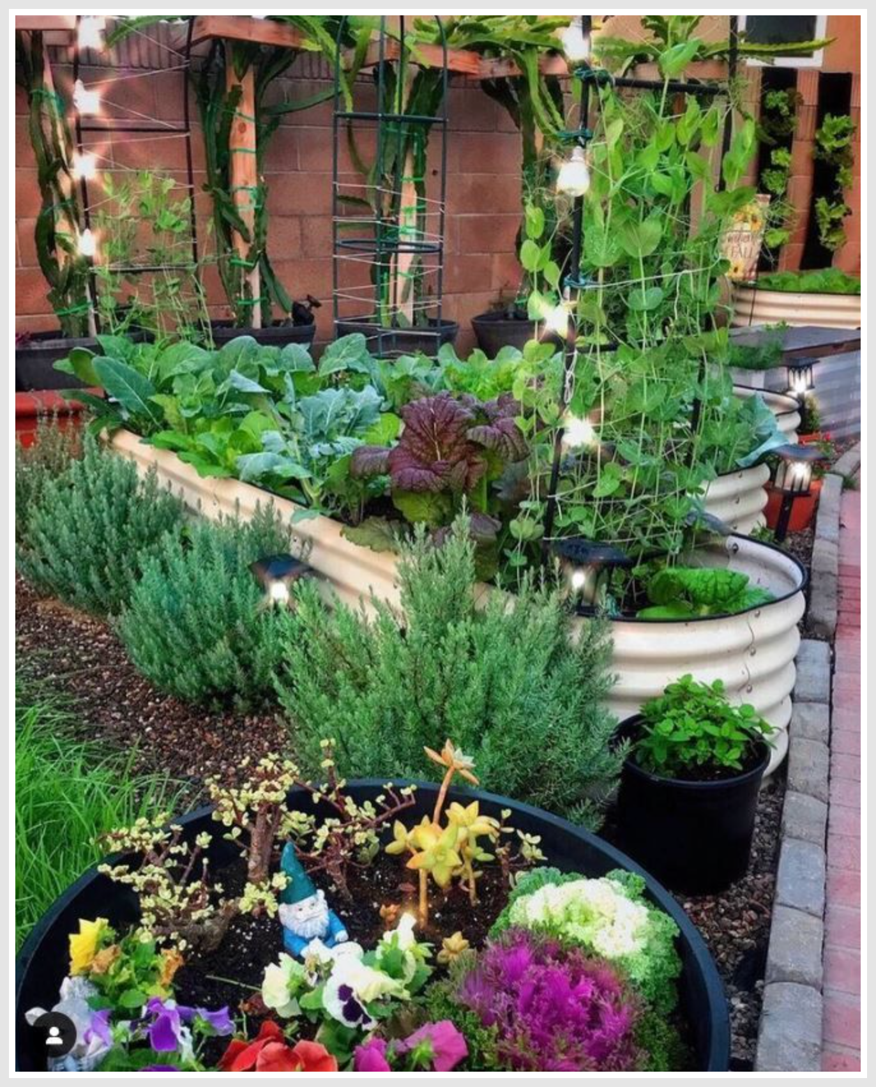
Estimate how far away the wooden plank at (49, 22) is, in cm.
494.5
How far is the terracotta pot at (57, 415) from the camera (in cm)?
480.9
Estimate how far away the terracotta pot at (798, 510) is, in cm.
487.1
